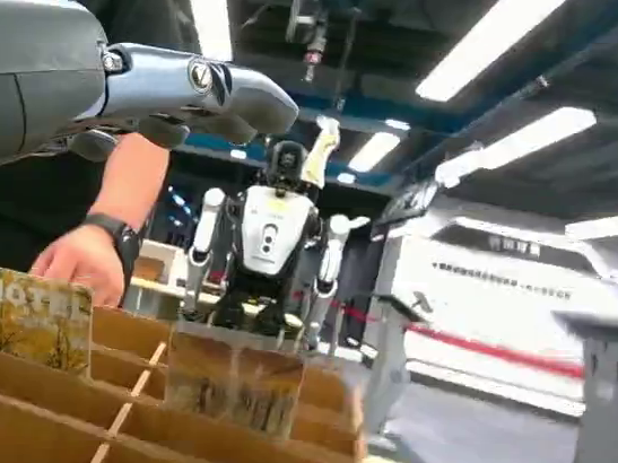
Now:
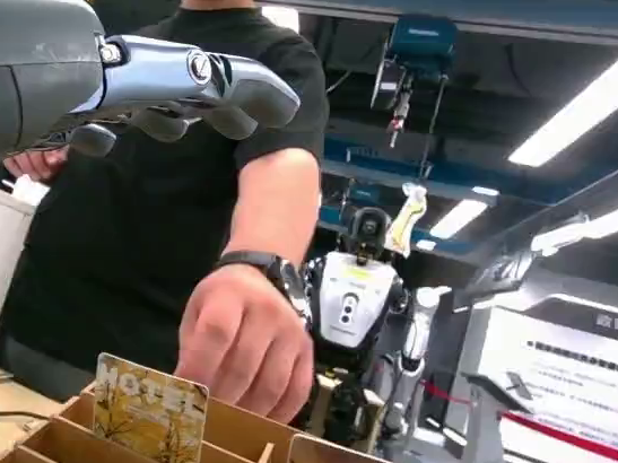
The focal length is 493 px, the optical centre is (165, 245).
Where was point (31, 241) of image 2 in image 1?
out of view
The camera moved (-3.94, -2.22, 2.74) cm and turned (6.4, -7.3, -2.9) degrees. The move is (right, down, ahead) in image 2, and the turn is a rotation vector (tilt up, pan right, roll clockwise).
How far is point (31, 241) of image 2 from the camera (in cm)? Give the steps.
Same point in image 1: out of view, so can't triangulate
Estimated depth ≈ 70.1 cm
